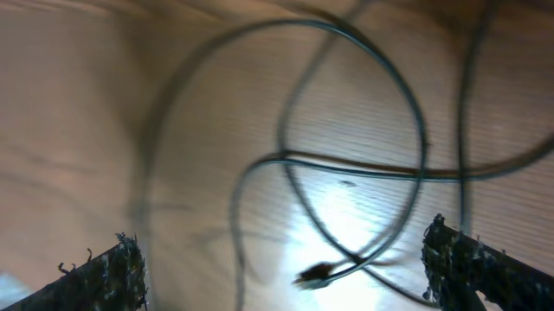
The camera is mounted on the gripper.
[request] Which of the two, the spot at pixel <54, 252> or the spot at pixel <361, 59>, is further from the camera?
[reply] spot at pixel <54, 252>
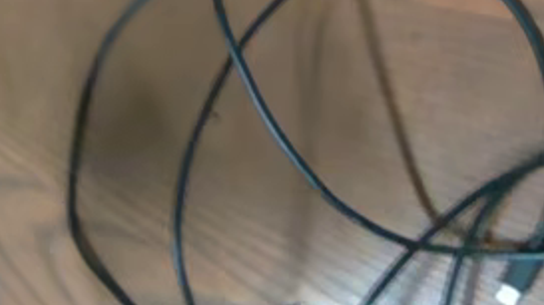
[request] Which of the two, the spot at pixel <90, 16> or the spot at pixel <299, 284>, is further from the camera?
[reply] spot at pixel <90, 16>
